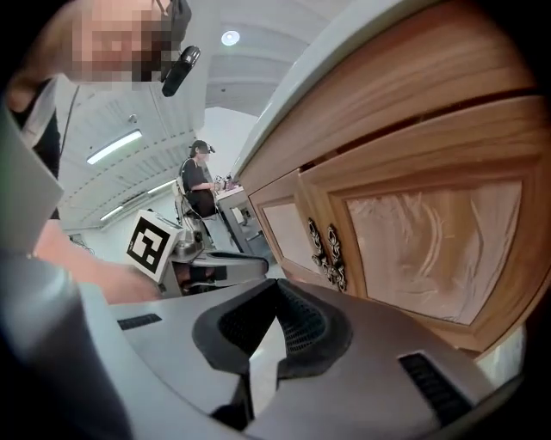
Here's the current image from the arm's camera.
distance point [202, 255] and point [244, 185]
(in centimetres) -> 27.2
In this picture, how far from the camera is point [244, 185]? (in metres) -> 0.394
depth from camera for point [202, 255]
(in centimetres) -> 16.9
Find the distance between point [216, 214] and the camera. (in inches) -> 51.0
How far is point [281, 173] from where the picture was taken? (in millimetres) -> 219
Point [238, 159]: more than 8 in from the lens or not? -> yes
